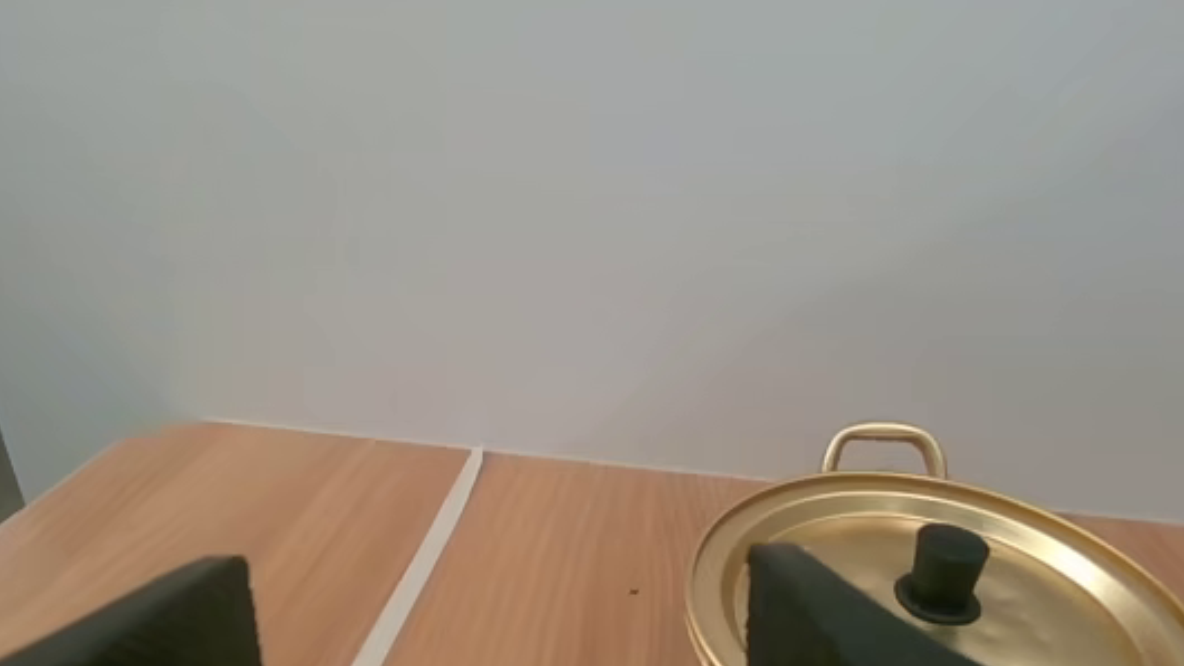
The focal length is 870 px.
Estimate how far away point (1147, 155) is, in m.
0.41
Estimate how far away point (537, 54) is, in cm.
42.8
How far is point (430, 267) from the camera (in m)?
0.49
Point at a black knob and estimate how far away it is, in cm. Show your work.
Pixel: (939, 568)
Endpoints: (934, 621), (948, 526)
Size in pixels = sqrt((948 - 934)^2 + (621 - 526)^2) = 96 px
Actual size: about 3.1 cm
Distance from the camera = focal length * actual size / size in pixels = 870 * 3.1 / 96 = 28.1 cm
